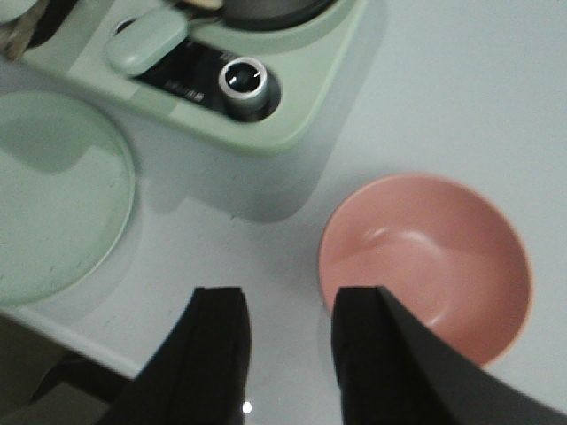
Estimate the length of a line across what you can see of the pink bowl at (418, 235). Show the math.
Actual span ~ 13.3 cm
Edge pixels: (328, 223), (529, 296)
Span in the image = sqrt((529 - 328)**2 + (296 - 223)**2) = 214 px
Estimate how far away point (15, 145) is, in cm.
37.6
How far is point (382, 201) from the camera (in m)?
0.33
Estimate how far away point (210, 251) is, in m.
0.35
